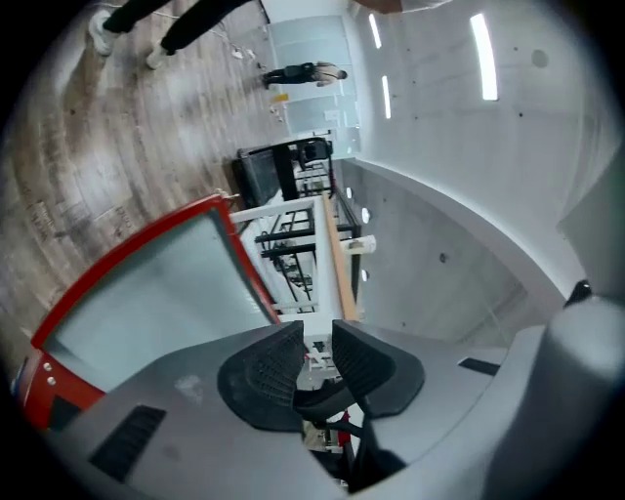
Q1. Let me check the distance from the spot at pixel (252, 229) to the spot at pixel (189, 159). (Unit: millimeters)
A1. 735 mm

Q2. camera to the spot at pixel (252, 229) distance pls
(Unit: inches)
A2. 49.6 in

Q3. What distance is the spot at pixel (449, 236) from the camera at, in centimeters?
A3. 257.2 cm

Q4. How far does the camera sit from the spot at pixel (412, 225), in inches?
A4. 153.6 in

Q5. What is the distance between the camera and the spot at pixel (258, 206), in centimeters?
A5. 127.5 cm

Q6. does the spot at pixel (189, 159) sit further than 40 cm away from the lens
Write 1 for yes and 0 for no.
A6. 1

